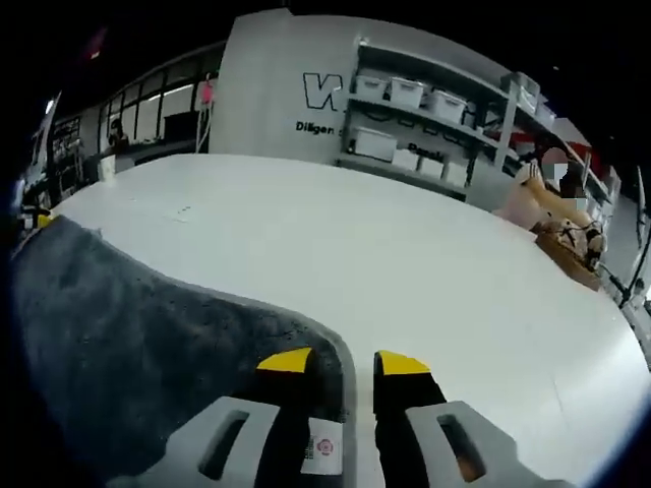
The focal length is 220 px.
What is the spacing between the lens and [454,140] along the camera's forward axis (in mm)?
1987

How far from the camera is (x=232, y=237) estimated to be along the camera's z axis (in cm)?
22.8

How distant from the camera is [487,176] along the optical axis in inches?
40.97

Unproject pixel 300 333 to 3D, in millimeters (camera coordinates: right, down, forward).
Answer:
(-23, 52, 130)

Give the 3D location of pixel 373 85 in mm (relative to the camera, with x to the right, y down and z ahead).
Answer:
(332, -1512, 1491)

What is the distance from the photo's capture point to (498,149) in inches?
54.62

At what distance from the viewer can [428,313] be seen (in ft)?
0.587

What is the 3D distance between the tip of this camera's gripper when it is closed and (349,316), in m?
0.036

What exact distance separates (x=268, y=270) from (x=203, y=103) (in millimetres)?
2770

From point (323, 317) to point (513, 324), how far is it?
0.709 ft

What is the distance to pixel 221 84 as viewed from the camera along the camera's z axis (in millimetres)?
1750

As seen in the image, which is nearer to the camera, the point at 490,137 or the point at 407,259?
the point at 407,259

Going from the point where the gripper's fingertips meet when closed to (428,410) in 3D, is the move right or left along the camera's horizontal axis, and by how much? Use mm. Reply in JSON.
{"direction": "right", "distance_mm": 22}

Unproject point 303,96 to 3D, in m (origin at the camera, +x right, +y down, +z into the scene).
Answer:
(-0.381, -1.802, 1.965)

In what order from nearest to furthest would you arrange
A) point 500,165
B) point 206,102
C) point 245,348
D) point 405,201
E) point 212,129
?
point 245,348, point 405,201, point 500,165, point 206,102, point 212,129

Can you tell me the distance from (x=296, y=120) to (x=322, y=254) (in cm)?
247.9

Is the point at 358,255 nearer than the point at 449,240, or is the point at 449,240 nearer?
the point at 358,255

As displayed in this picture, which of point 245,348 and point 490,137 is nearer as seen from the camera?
point 245,348

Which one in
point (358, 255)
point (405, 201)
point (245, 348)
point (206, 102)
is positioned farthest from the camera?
point (206, 102)

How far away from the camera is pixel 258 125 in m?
2.124

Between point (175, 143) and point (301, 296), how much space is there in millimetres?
2735

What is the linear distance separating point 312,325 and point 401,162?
6.573ft

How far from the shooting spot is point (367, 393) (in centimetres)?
10.5

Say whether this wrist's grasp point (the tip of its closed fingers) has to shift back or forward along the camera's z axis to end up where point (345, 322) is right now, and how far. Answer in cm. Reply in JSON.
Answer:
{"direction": "forward", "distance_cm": 2.9}

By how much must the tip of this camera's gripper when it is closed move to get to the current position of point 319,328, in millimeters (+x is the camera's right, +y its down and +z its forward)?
(-23, -3, 15)

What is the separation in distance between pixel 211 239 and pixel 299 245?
0.105 m

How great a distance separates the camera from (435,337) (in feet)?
0.511
